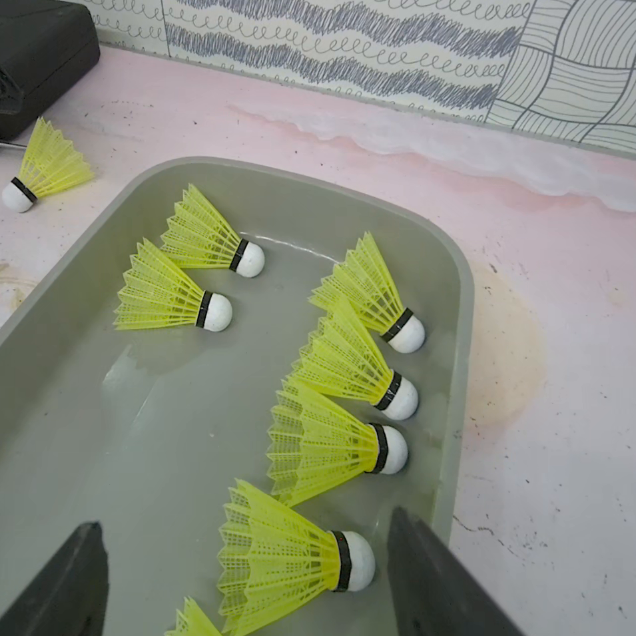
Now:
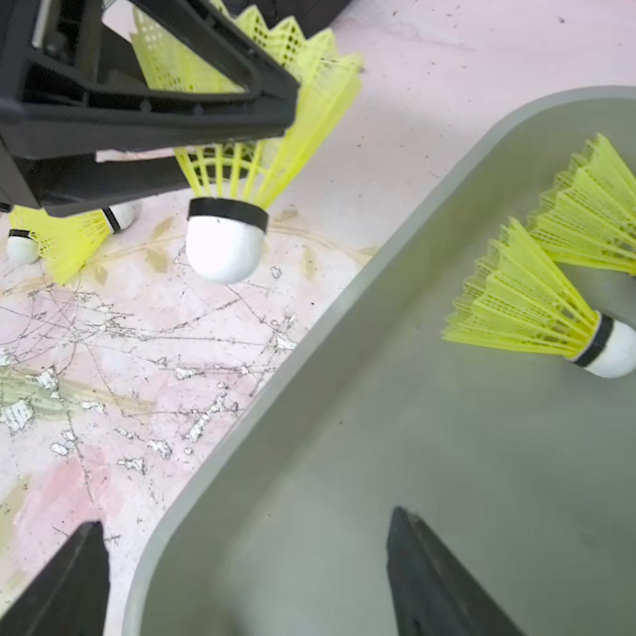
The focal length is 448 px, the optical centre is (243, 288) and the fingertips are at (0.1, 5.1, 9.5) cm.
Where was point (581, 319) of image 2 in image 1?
[192, 294]
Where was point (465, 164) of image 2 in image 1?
[111, 206]
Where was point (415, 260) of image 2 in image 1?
[84, 275]
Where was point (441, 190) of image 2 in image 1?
[95, 224]
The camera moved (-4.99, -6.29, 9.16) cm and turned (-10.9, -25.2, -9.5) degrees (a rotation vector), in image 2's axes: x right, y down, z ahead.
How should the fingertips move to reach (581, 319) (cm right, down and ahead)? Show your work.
Same point in image 1: (192, 294)
Lens distortion: small
With the camera's turn undone = (192, 294) rotated by (10.9, 25.2, 9.5) degrees = (403, 213)
Parallax in x = 403 - 581 = -178 px
Pixels from centre = 403 - 243 = 160 px
Depth = (focal length * move right - pixels from centre * move ahead) / parallax = (448 * (-4.99) - 160 * 9.16) / (-178) = (-2235.52 - 1465.6) / (-178) = -3701.12 / (-178) = 20.8 cm
Right of the camera = (x - centre x) * depth / focal length = (581 - 243) * 20.8 / 448 = 15.7 cm
Down from the camera = (y - centre y) * depth / focal length = (319 - 288) * 20.8 / 448 = 1.4 cm
Offset = (right, down, depth) - fingertips = (15.7, 1.4, 20.8) - (0.1, 5.1, 9.5) = (15.6, -3.7, 11.3) cm
Would closing now pinch that exact spot? no
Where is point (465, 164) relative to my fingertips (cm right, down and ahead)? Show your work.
Same point in image 1: (111, 206)
Lens distortion: small
With the camera's turn undone = (111, 206) rotated by (10.9, 25.2, 9.5) degrees = (334, 111)
Parallax in x = 334 - 465 = -131 px
Pixels from centre = 334 - 243 = 91 px
Depth = (focal length * move right - pixels from centre * move ahead) / parallax = (448 * (-4.99) - 91 * 9.16) / (-131) = (-2235.52 - 833.56) / (-131) = -3069.08 / (-131) = 23.4 cm
Right of the camera ~ 11.6 cm
Down from the camera ~ -6.1 cm
Offset = (right, down, depth) - fingertips = (11.6, -6.1, 23.4) - (0.1, 5.1, 9.5) = (11.5, -11.2, 13.9) cm
Would closing now pinch that exact spot? no
